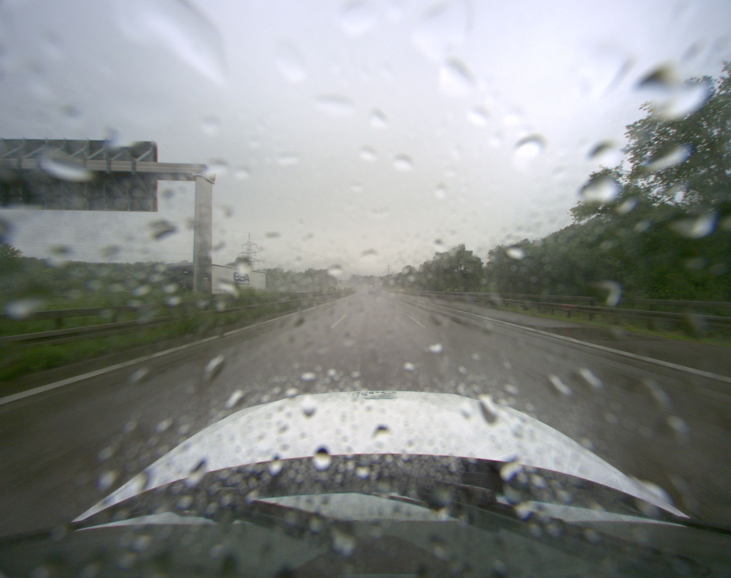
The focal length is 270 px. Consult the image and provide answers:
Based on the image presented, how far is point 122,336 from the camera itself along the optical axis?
715 centimetres

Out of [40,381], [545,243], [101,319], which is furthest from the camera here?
[545,243]

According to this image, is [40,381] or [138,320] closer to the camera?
[40,381]

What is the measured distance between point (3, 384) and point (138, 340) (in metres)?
2.81

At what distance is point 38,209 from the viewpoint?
15074 millimetres

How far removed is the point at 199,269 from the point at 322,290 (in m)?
32.7

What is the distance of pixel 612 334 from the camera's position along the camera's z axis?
9041 millimetres

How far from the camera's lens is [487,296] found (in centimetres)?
2444

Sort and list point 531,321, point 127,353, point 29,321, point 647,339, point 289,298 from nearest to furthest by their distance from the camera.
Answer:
point 29,321
point 127,353
point 647,339
point 531,321
point 289,298

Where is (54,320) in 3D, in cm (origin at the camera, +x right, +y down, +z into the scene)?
(-693, 71, 599)

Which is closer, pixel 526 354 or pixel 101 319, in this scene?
pixel 526 354

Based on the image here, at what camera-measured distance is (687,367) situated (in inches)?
208

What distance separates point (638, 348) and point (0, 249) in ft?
206

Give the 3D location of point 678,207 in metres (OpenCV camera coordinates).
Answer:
(21.48, -5.50, 19.06)

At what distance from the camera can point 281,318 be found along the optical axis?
15.4 m

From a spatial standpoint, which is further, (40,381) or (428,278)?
(428,278)

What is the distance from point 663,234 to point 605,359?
75.3 ft

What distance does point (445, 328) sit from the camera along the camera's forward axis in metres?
10.6

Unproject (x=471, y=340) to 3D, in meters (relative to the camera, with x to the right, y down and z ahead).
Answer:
(3.01, 1.56, 8.19)

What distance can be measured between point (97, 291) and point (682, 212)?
3571 cm

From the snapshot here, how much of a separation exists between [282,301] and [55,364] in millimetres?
14748

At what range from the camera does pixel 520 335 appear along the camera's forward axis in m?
9.11

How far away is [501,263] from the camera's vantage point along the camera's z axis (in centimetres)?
6045
